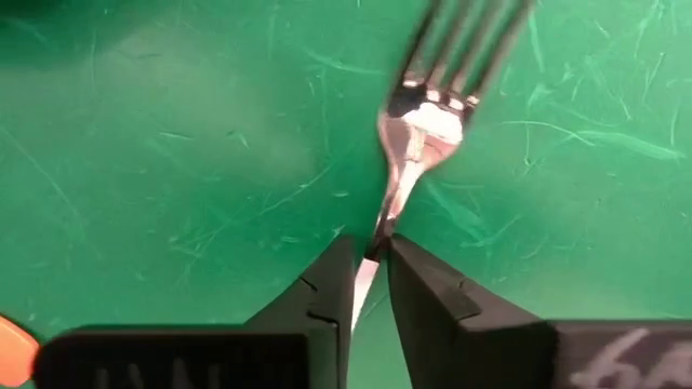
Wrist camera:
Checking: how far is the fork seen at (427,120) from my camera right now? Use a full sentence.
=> From the viewpoint of this photo, the fork seen at (427,120) is 10.0 cm away.
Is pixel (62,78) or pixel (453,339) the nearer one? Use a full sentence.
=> Between pixel (62,78) and pixel (453,339), the lens is nearest to pixel (453,339).
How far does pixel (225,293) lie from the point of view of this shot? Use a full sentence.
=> Relative to the camera, pixel (225,293) sits at a depth of 11.1 cm.
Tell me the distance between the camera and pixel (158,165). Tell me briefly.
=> Pixel (158,165) has a depth from the camera of 10.6 cm.
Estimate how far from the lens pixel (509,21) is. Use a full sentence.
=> The estimated depth of pixel (509,21) from the camera is 10.0 cm.
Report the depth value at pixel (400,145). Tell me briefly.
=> The camera's distance to pixel (400,145) comes out to 10.1 cm.
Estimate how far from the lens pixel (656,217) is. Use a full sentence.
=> From the viewpoint of this photo, pixel (656,217) is 11.1 cm away.
